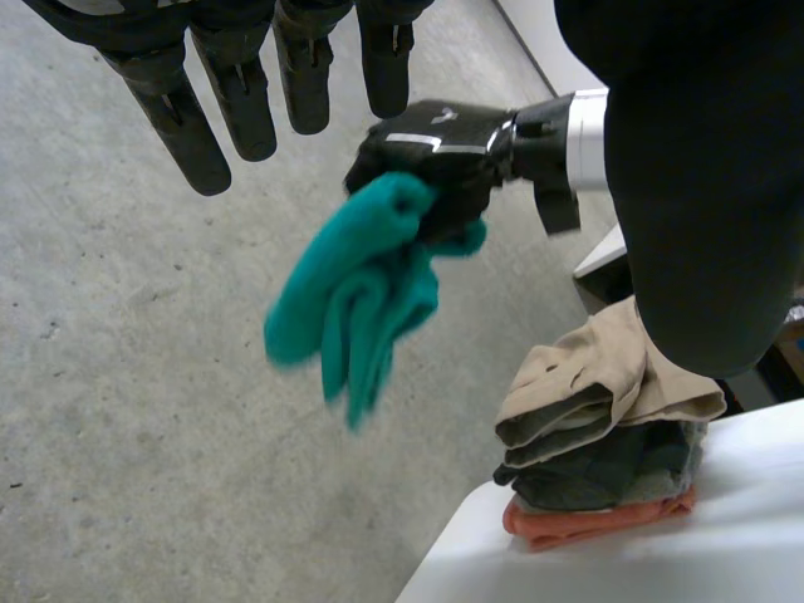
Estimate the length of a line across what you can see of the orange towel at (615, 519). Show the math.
True span ≈ 21.5 cm
Edges: (504, 525), (684, 516)
Span in the image = √((684 - 504)² + (525 - 516)²) = 180 px
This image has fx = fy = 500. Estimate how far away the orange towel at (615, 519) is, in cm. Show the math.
Distance from the camera = focal length × true span / span in the image = 500 × 21.5 / 180 = 59.7 cm
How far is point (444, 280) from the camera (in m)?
1.18
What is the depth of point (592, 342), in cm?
57.9
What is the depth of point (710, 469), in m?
0.58
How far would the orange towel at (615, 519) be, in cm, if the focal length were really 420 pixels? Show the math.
Distance from the camera = focal length × true span / span in the image = 420 × 21.5 / 180 = 50.2 cm
